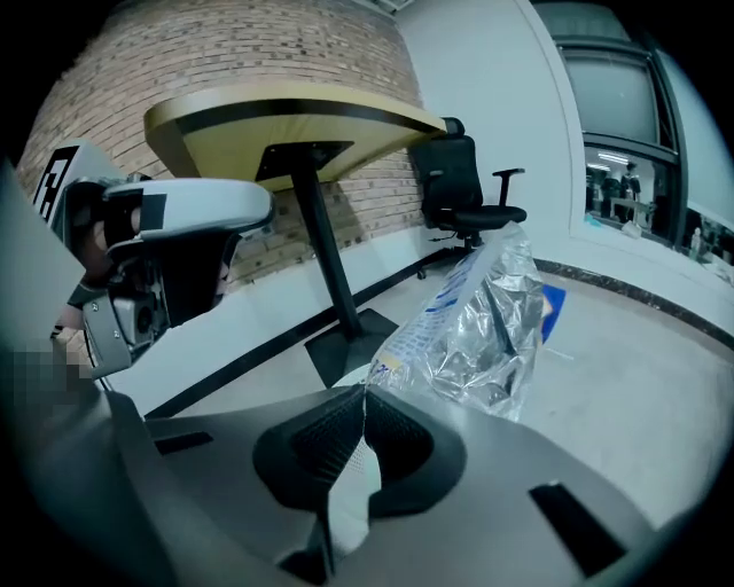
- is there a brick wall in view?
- Yes, there's a brick wall behind the table.
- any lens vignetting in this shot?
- Yes, the corners go dark around the wide fisheye view.
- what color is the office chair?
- black
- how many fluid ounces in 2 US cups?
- 2 US cups is 16 US fluid ounces.
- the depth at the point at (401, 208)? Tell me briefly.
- 1.11 m from the camera.
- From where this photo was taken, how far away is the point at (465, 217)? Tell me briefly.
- Looks like 0.72 m.
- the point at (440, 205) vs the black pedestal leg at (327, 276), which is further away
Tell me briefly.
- The point at (440, 205) is further away.
